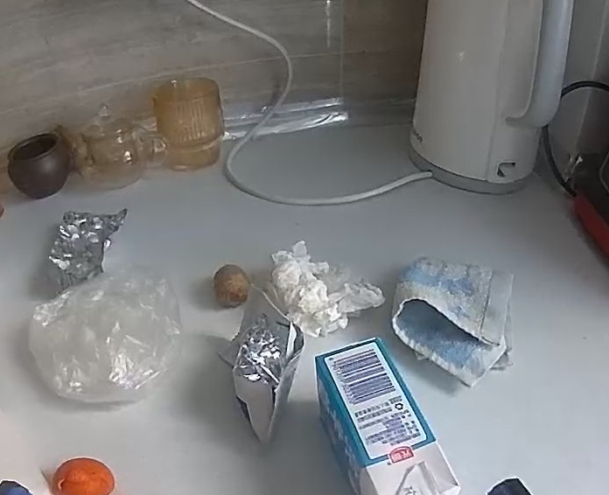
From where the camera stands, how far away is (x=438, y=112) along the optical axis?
0.54m

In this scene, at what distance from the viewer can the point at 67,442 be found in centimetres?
32.1

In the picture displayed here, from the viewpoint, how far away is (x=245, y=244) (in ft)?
1.59

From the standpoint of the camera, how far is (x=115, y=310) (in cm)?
37.1

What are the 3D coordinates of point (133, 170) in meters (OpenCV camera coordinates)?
(-0.184, -0.087, 0.566)

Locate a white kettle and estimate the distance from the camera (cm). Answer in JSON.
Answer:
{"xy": [486, 65], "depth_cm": 47.8}

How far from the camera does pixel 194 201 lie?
0.54 metres

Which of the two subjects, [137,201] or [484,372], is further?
[137,201]

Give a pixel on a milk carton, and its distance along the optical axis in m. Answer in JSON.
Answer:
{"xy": [382, 442], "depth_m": 0.256}

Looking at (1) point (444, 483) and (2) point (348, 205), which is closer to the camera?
(1) point (444, 483)

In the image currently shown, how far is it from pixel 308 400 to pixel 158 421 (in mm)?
102

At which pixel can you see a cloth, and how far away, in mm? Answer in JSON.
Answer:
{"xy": [451, 309], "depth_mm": 377}

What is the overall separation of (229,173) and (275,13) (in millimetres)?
195

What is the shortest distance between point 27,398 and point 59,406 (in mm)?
30

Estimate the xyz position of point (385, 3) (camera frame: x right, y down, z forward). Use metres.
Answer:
(0.100, -0.297, 0.600)

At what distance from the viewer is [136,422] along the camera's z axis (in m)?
0.34

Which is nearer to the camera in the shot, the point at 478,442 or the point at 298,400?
the point at 478,442

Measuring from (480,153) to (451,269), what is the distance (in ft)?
0.57

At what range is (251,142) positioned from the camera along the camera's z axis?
2.103 ft

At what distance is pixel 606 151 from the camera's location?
1.551ft
